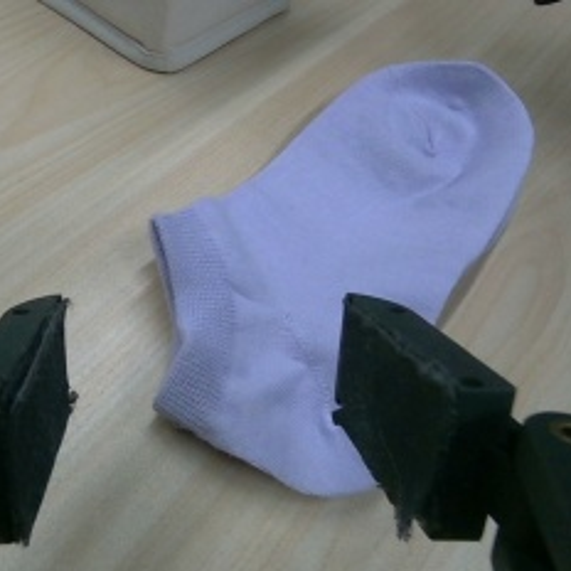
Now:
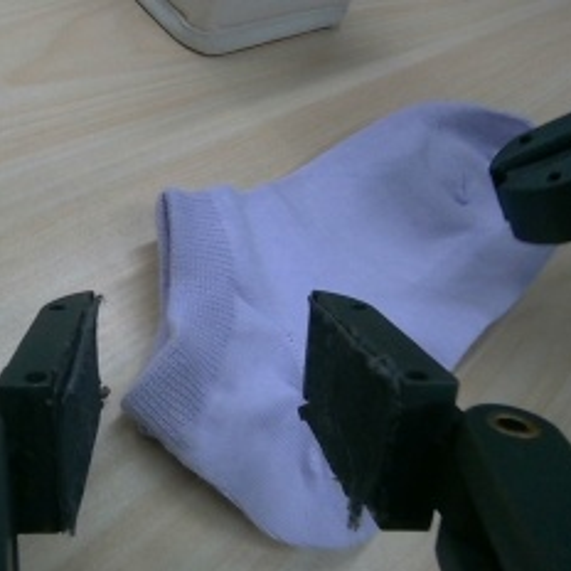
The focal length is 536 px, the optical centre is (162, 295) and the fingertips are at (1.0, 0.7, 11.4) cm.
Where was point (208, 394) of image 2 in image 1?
[224, 384]
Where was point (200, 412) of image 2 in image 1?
[220, 400]
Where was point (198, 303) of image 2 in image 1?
[201, 308]
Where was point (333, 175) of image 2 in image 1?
[304, 159]
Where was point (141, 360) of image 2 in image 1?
[163, 366]
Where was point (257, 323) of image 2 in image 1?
[257, 313]
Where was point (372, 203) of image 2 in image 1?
[345, 176]
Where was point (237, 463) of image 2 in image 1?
[261, 437]
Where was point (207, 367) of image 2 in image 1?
[219, 361]
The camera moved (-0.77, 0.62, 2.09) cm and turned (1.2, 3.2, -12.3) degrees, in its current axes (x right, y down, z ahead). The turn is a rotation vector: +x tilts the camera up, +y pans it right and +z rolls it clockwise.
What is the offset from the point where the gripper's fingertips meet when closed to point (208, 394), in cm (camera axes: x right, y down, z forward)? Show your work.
Match in image 1: (224, 384)
Lens distortion: small
Without the rotation = (224, 384) rotated by (-1.2, -3.2, 12.3) degrees = (173, 403)
Disparity in x = 173 − 208 = -35 px
Pixels from centre = 173 − 162 = 11 px
Depth = (focal length × move right − pixels from centre × move ahead) ÷ disparity = (536 × (-0.77) − 11 × 2.09) ÷ (-35) = (-412.72 − 22.99) ÷ (-35) = -435.71 ÷ (-35) = 12.4 cm
Right of the camera = (x − centre x) × depth ÷ focal length = (208 − 162) × 12.4 ÷ 536 = 1.1 cm
Down from the camera = (y − centre y) × depth ÷ focal length = (394 − 295) × 12.4 ÷ 536 = 2.3 cm
From the fingertips = (right, down, depth) − fingertips = (1.1, 2.3, 12.4) − (1.0, 0.7, 11.4) = (0.1, 1.6, 1.0) cm
Would the fingertips close on that exact spot? no
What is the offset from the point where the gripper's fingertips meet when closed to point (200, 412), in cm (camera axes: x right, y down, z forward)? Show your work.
Match in image 1: (220, 400)
Lens distortion: small
Without the rotation = (220, 400) rotated by (-1.2, -3.2, 12.3) degrees = (165, 418)
Disparity in x = 165 − 200 = -35 px
Pixels from centre = 165 − 162 = 3 px
Depth = (focal length × move right − pixels from centre × move ahead) ÷ disparity = (536 × (-0.77) − 3 × 2.09) ÷ (-35) = (-412.72 − 6.27) ÷ (-35) = -418.99 ÷ (-35) = 12.0 cm
Right of the camera = (x − centre x) × depth ÷ focal length = (200 − 162) × 12.0 ÷ 536 = 0.9 cm
Down from the camera = (y − centre y) × depth ÷ focal length = (412 − 295) × 12.0 ÷ 536 = 2.6 cm
From the fingertips = (right, down, depth) − fingertips = (0.9, 2.6, 12.0) − (1.0, 0.7, 11.4) = (-0.1, 1.9, 0.6) cm
Would the fingertips close on that exact spot? no
